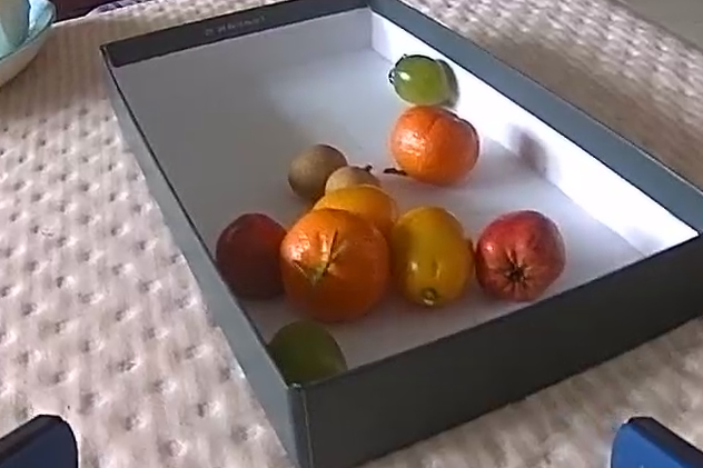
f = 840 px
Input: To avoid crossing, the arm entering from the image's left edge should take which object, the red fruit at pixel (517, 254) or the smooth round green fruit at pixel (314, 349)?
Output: the smooth round green fruit
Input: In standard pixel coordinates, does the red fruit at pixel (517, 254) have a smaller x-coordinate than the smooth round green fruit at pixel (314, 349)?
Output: no
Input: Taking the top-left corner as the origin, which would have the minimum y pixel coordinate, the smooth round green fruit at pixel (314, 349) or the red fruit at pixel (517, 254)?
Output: the red fruit
